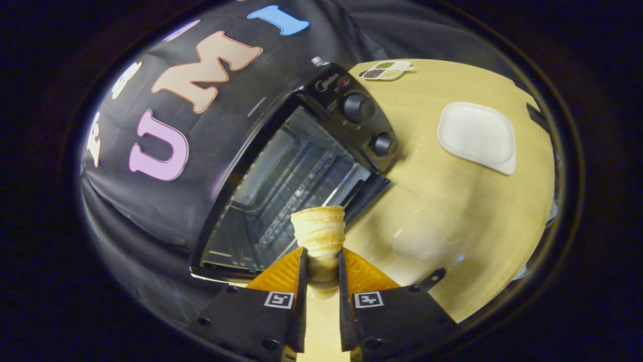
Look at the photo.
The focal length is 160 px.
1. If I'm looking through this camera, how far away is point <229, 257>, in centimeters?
roughly 19.2 centimeters
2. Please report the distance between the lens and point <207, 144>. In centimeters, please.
roughly 47.7 centimeters
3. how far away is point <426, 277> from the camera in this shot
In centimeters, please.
roughly 14.7 centimeters
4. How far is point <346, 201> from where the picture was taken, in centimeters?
roughly 23.2 centimeters
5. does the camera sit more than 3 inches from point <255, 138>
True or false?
true
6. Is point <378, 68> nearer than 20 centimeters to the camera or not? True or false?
false
